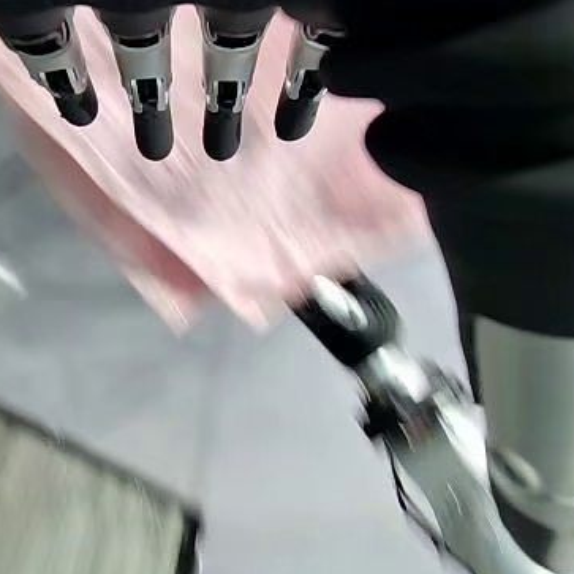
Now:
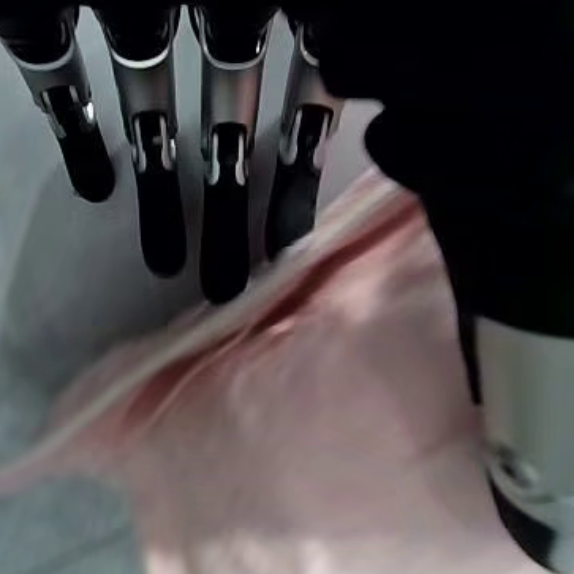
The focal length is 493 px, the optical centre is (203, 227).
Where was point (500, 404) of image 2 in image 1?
on the gripper
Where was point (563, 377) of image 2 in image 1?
on the gripper
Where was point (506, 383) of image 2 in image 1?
on the gripper
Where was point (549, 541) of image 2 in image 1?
on the gripper
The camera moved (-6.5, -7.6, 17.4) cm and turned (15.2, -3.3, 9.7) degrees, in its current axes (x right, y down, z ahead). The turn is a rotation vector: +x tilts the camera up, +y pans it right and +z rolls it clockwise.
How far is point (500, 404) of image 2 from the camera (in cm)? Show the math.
In image 1: it moves with the camera, so can't triangulate
Depth by eye ≈ 9.3 cm
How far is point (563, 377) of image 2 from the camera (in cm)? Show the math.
In image 1: it moves with the camera, so can't triangulate
Depth by eye ≈ 8.1 cm
